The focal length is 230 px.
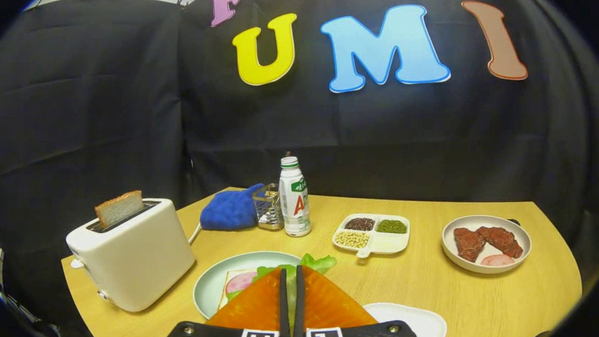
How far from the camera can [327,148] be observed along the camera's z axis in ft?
2.368

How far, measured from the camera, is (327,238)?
50.3cm

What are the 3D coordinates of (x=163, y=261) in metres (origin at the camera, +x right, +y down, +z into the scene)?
(-0.238, 0.183, 0.319)

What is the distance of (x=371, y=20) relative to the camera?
0.526 meters

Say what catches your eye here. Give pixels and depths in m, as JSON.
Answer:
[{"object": "white divided dish", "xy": [372, 233], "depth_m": 0.462}, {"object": "wooden table", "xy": [470, 295], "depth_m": 0.222}, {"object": "pale green plate", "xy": [217, 279], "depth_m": 0.340}, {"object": "round bowl", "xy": [486, 242], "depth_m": 0.326}, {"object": "bread slice", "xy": [119, 208], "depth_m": 0.306}, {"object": "white bottle", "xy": [294, 197], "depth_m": 0.502}]

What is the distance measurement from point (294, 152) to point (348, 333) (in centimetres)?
74.4

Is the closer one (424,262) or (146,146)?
(424,262)

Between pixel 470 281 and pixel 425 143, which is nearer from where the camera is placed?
pixel 470 281

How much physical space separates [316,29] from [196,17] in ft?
2.516

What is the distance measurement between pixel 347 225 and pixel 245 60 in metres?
0.776

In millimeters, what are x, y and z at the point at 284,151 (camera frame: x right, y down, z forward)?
(-53, -71, 816)

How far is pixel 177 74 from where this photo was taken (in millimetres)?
1024

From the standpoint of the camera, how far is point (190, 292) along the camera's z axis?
1.047 ft

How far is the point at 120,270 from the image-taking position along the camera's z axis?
0.228 meters

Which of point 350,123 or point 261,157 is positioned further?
point 261,157

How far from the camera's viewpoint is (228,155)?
0.970 meters

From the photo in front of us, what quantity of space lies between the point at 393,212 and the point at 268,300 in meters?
0.556

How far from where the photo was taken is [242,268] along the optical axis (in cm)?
38.0
